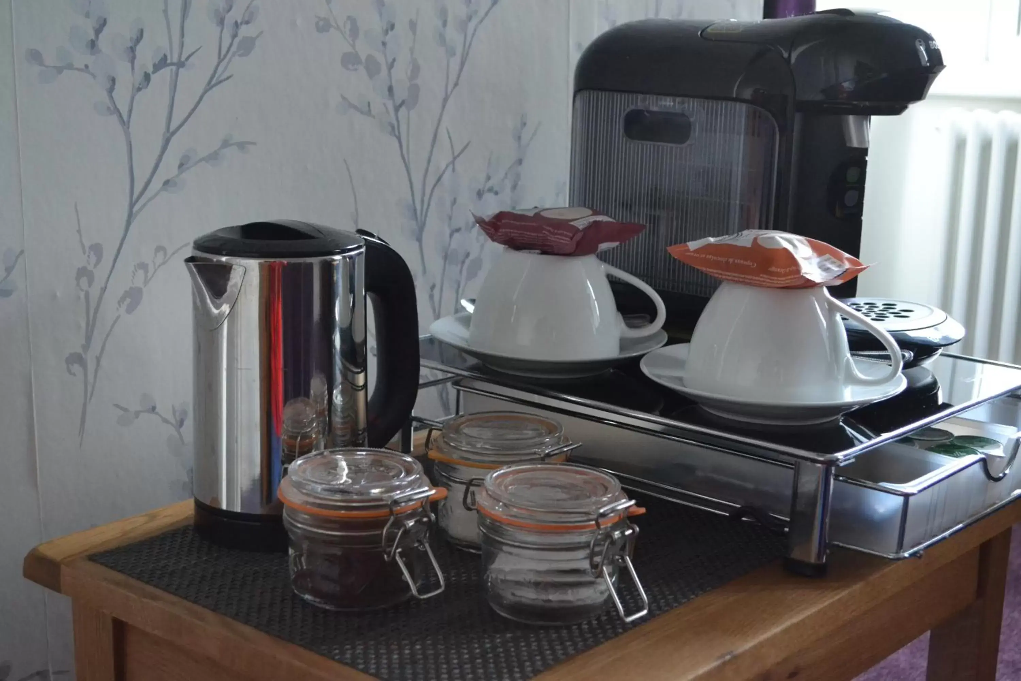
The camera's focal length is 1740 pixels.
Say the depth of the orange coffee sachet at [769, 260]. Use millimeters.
1020 mm.
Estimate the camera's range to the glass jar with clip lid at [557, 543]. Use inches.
36.1 in.
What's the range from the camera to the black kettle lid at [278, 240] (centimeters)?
99.6 cm.
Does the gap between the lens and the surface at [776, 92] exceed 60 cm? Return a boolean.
True
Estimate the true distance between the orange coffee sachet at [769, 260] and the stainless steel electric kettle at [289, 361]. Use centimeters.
28.6 cm.
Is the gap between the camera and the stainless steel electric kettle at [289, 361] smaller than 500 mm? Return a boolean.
False
